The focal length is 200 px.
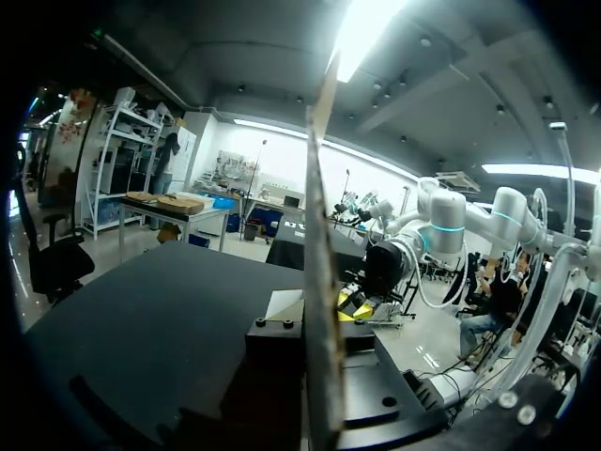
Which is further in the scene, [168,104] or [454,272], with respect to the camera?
[454,272]

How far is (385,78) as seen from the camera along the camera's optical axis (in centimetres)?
221.1

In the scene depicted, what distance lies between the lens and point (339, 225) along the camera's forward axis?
402.7cm

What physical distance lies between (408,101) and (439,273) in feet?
14.185

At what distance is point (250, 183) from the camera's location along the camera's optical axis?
4268 millimetres

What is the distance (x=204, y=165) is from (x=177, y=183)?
105.0cm

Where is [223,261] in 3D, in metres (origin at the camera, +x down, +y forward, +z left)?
(0.100, 0.627, 0.295)

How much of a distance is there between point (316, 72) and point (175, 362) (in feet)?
12.321

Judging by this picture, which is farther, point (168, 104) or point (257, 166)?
point (257, 166)

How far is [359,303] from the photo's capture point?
1.263ft

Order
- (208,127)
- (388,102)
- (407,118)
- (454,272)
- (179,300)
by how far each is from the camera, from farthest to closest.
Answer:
(454,272)
(208,127)
(407,118)
(388,102)
(179,300)

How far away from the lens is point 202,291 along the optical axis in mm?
418

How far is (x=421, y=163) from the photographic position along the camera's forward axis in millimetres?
4505

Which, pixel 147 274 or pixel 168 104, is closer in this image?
pixel 147 274

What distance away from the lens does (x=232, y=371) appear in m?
0.232

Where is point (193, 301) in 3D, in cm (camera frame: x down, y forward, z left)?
(15.4, 37.0, 25.8)

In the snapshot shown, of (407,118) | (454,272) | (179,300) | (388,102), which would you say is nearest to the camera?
(179,300)

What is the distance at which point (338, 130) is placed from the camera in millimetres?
4085

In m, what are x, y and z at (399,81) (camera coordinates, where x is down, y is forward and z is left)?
(-2.262, 2.076, -1.350)

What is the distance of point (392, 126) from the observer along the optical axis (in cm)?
371.8

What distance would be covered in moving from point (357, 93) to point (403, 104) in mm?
1041

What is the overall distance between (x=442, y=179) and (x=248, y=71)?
5096 mm

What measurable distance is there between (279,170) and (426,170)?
3967 millimetres
